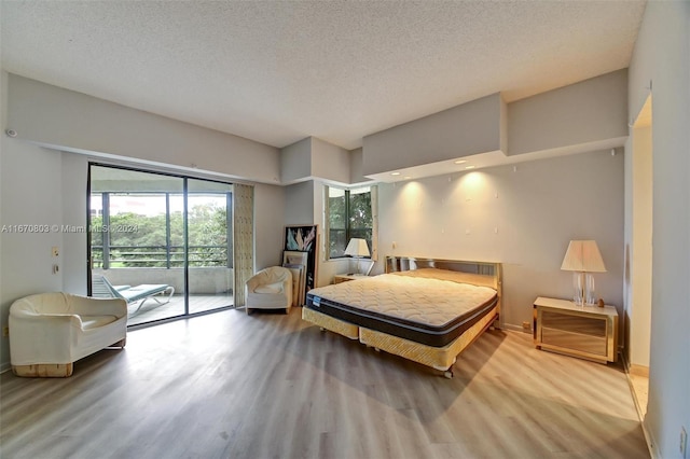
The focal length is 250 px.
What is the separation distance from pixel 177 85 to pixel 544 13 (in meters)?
3.56

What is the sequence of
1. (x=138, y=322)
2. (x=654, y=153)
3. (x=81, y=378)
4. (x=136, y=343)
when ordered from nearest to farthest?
(x=654, y=153) → (x=81, y=378) → (x=136, y=343) → (x=138, y=322)

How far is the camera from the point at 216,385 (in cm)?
238

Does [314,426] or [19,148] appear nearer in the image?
[314,426]

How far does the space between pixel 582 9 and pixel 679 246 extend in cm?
185

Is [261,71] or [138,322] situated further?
[138,322]

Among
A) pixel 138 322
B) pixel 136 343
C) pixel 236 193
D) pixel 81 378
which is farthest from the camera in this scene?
pixel 236 193

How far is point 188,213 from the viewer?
4520mm

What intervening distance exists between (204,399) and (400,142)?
3.93 metres

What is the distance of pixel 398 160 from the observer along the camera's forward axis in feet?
13.1

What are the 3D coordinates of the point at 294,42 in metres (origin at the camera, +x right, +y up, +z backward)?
(-0.44, 1.63, -2.21)

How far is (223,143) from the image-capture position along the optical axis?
4.36 meters

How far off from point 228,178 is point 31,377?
3392 mm

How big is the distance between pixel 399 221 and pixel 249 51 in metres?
3.55

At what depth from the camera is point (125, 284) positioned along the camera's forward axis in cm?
475

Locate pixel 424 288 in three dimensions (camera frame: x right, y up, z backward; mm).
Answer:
(1171, -868, -3758)

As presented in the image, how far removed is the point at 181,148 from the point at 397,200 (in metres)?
3.74

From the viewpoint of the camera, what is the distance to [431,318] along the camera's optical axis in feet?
8.35

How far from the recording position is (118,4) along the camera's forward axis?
183 cm

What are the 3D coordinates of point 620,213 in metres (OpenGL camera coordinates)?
(3.20, 0.18, -2.96)

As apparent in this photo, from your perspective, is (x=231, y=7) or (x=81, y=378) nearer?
(x=231, y=7)

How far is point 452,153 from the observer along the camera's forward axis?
135 inches

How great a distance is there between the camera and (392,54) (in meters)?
2.38
